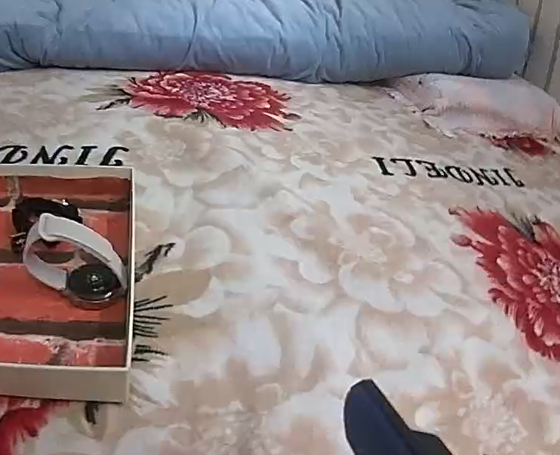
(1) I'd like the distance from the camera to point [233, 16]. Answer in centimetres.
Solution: 80.3 centimetres.
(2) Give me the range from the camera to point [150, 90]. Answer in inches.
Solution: 28.0 inches.
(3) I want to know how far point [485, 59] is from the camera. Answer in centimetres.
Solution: 87.3 centimetres.
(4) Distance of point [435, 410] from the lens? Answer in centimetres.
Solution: 29.4 centimetres.
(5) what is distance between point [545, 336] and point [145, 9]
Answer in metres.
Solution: 0.800 metres.
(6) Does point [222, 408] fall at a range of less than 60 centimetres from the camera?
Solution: Yes.
